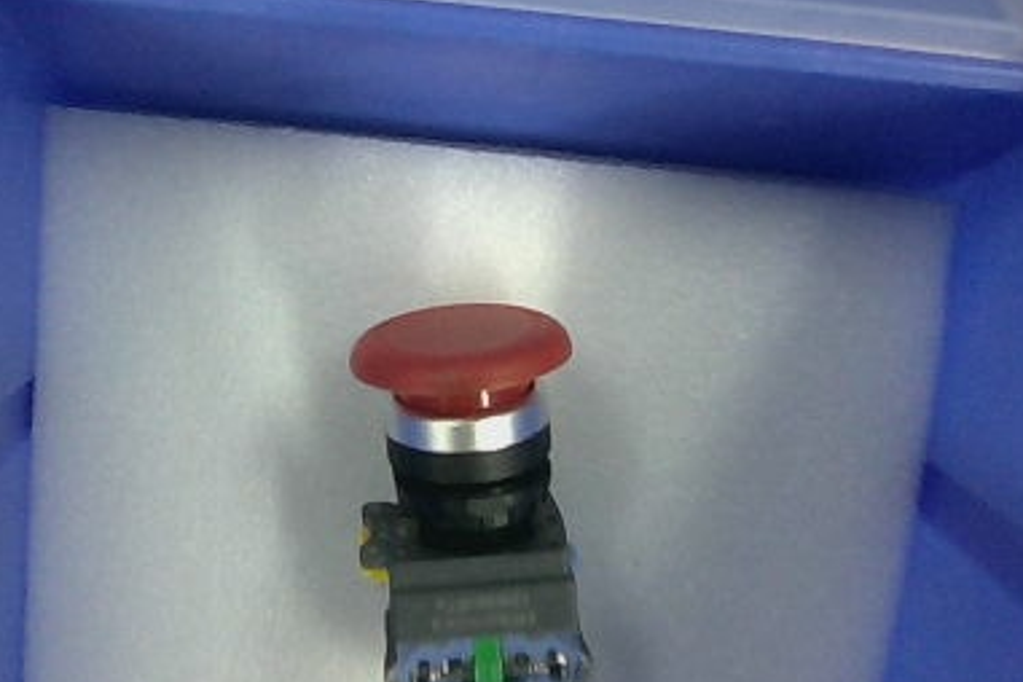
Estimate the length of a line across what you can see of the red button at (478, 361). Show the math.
Actual span: about 3.7 cm
Opposite edges: (350, 361), (565, 361)
Span in the image = 565 - 350 = 215 px
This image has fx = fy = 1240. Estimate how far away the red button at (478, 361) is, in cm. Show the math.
Depth = focal length * actual span / span in the image = 1240 * 3.7 / 215 = 21.3 cm
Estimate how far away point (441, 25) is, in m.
0.191
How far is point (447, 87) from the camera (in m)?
0.211
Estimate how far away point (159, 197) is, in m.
0.231
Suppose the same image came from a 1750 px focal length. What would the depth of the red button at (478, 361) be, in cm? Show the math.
Depth = focal length * actual span / span in the image = 1750 * 3.7 / 215 = 30.1 cm
